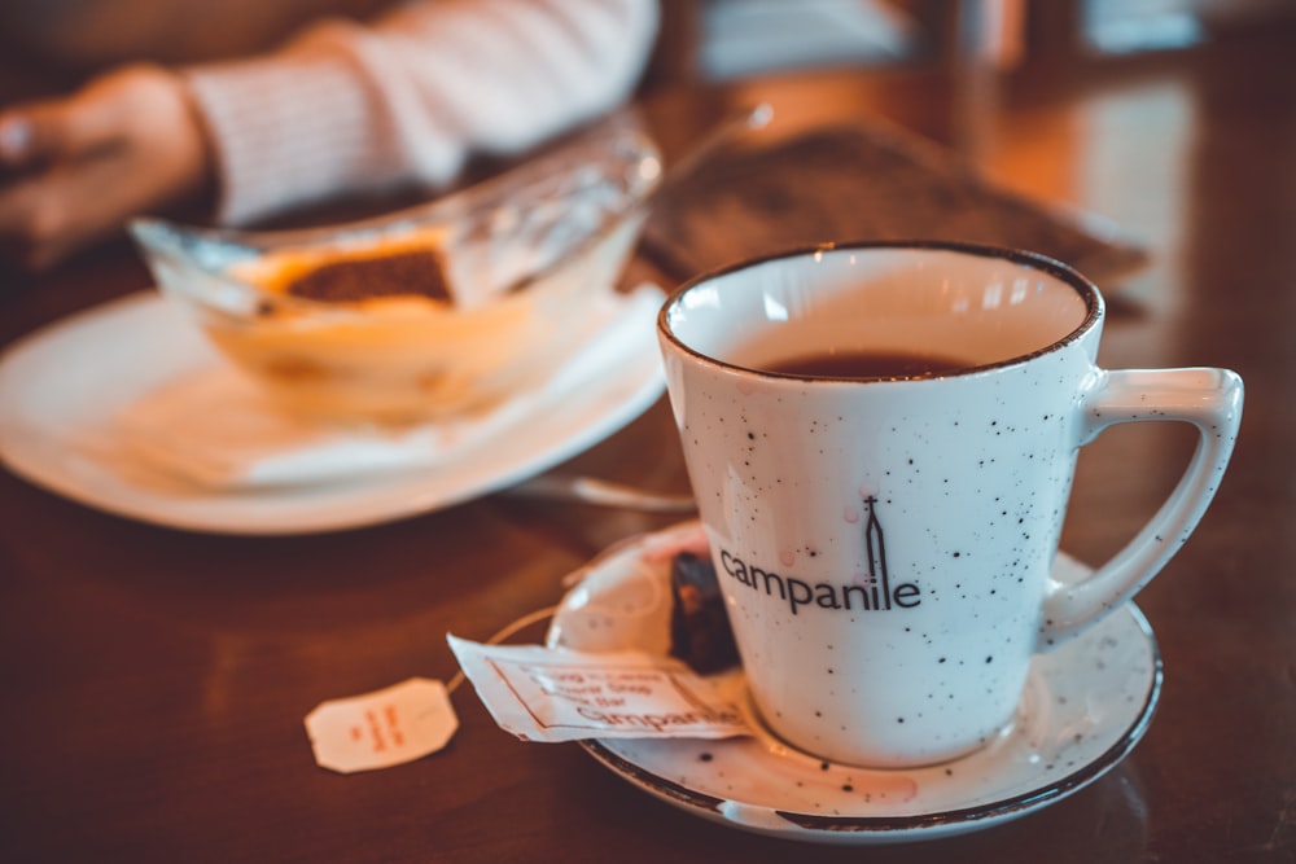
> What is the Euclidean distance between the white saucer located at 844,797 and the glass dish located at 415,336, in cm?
23.0
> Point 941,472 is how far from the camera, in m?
0.366
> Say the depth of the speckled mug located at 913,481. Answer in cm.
36.6
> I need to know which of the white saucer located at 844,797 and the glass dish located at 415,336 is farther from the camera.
glass dish
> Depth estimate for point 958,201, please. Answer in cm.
69.9
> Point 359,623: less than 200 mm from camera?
No.
